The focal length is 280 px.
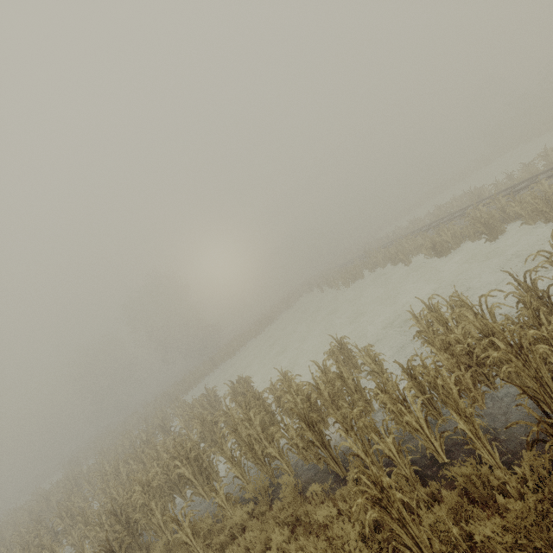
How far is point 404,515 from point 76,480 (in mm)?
25201

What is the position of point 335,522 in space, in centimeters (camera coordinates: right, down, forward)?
(101, 418, 470)

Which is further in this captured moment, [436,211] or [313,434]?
[436,211]

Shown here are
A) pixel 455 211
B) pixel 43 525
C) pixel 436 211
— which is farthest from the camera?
pixel 436 211

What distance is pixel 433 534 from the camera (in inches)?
145

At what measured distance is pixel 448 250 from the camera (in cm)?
1576

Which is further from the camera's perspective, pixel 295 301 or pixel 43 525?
pixel 295 301

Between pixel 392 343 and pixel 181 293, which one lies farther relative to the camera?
pixel 181 293

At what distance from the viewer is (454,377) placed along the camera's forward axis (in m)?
5.25

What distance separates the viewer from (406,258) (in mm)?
19375

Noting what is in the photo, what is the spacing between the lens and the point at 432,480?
486 centimetres

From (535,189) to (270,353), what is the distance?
2027cm

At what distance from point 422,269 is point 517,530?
1670cm

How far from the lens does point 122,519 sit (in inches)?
329

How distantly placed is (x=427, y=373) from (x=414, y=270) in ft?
50.1

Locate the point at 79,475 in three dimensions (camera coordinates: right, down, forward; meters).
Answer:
(-15.42, 15.55, 21.59)

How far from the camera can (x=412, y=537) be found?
12.3ft

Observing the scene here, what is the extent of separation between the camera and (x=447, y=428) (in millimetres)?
5680

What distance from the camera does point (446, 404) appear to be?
19.1ft

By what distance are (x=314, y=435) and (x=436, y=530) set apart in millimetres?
2941

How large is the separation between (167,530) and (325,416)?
5743mm

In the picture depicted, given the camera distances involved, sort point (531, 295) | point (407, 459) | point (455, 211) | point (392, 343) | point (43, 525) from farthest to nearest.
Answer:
point (455, 211), point (43, 525), point (392, 343), point (531, 295), point (407, 459)
